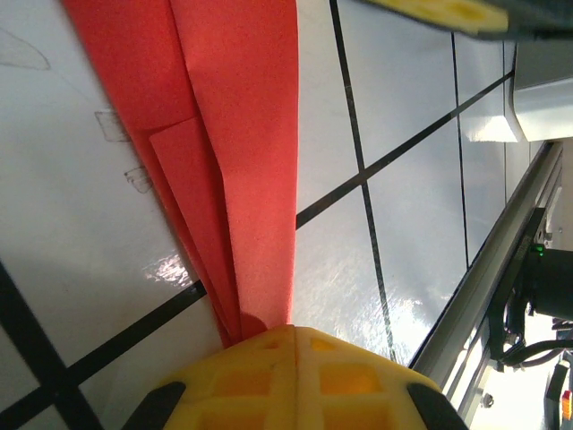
wrist-cam vertical offset from the tool axis to the red sheet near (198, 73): Up 6.7 cm.
side offset from the fingertips to the red sheet: Left 1.9 cm.
forward gap from the jaw tips along the gripper's axis to the red sheet: 0.7 cm.
